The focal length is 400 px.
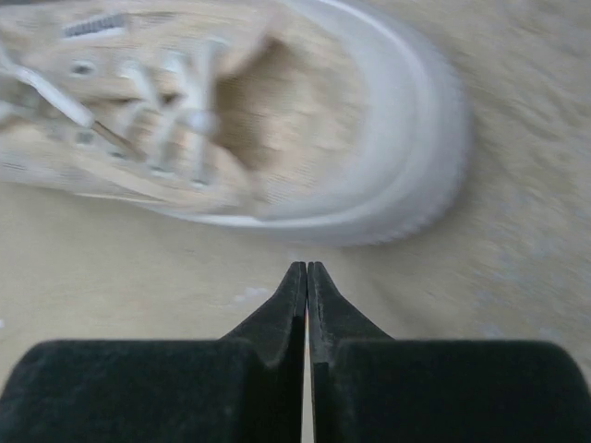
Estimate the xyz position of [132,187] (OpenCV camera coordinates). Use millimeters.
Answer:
(-57, -12, 142)

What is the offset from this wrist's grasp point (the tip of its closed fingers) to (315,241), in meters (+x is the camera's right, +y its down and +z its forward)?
(0.004, -0.010, 0.011)

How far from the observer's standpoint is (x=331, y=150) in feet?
0.434

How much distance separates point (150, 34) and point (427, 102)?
0.098 metres

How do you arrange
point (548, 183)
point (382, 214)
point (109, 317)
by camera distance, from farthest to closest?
point (109, 317) → point (548, 183) → point (382, 214)

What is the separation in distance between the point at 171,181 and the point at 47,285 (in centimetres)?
14.4

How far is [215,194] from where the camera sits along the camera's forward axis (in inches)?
5.58

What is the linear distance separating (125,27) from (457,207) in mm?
145

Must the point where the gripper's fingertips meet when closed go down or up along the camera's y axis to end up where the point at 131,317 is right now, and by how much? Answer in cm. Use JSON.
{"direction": "down", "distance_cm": 3.3}

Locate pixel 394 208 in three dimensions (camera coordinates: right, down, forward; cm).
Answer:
(3.3, -0.4, 13.1)

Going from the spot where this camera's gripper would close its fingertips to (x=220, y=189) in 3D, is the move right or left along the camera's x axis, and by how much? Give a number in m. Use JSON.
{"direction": "left", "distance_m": 0.030}

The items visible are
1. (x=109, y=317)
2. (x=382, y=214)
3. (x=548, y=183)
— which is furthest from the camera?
(x=109, y=317)

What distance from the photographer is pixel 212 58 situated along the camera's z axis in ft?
0.448

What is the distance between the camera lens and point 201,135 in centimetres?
13.9

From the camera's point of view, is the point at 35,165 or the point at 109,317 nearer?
the point at 35,165

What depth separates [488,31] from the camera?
0.160 metres

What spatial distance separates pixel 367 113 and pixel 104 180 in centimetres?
9.4

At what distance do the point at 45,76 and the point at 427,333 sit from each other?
7.07 inches

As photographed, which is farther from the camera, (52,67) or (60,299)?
(60,299)

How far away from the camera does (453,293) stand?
0.168 meters

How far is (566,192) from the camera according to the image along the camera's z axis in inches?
6.08

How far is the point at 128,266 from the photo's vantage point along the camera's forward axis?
21.6cm

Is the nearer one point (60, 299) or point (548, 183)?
point (548, 183)

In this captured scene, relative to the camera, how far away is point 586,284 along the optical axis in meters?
0.154

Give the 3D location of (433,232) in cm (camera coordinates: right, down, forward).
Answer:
(5.9, 0.5, 17.0)

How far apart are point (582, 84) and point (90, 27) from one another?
187 millimetres

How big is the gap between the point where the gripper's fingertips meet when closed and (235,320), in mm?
68
